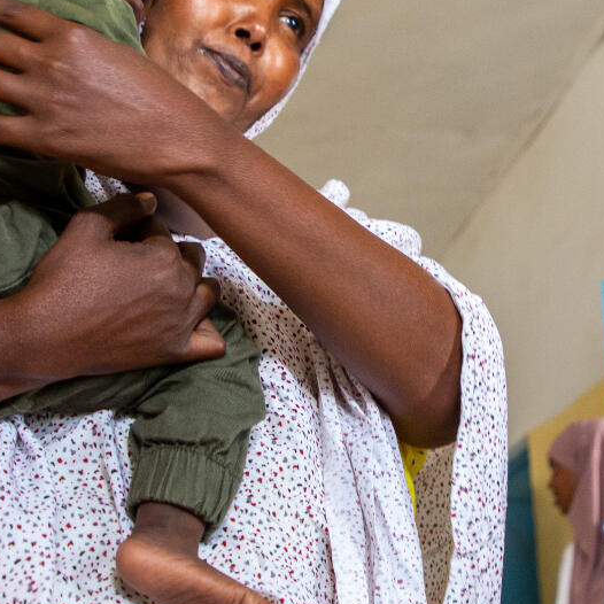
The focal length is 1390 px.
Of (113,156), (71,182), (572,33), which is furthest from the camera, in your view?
(572,33)

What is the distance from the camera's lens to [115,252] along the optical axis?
39.4 inches

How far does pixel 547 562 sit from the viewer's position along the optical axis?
23.8ft

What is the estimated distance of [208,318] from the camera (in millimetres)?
1094

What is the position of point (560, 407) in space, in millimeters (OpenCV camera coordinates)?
(1327, 537, 7119)

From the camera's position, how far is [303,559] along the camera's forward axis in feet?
3.26

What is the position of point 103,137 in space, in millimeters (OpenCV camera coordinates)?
(-133, -112, 945)

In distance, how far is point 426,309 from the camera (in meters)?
1.05

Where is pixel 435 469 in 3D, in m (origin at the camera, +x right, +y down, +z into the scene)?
(0.12, 0.15, 1.28)

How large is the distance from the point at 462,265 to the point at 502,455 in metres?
8.28

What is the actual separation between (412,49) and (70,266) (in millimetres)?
6137

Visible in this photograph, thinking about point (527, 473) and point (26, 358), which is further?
point (527, 473)

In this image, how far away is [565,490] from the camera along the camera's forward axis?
532 cm

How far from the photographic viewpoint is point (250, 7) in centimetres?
142

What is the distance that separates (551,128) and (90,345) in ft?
22.5

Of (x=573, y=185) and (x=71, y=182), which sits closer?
(x=71, y=182)

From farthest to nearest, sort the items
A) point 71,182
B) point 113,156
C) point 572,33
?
point 572,33
point 71,182
point 113,156

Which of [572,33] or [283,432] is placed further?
[572,33]

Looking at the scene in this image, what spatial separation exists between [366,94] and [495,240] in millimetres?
1629

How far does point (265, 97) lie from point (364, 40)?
218 inches

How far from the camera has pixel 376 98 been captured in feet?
24.3

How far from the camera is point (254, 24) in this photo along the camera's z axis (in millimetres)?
1408

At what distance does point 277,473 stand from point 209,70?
1.67 feet
